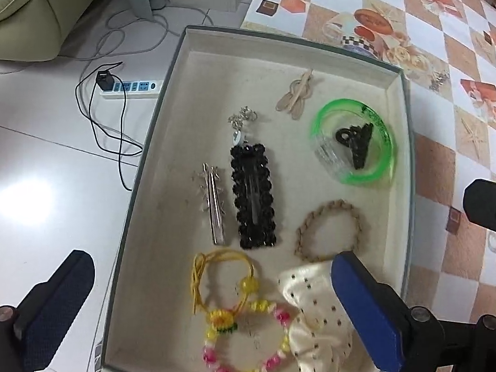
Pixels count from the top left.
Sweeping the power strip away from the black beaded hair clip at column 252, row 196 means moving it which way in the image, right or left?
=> left
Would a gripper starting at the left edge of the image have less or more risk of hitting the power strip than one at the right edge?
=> more
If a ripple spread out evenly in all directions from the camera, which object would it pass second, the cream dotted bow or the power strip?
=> the power strip
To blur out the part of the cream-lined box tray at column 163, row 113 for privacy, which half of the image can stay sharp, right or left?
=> right
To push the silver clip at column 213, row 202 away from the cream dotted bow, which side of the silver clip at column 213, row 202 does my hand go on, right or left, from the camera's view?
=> right
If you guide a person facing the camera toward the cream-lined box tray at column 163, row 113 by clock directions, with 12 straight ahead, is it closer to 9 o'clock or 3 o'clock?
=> 3 o'clock
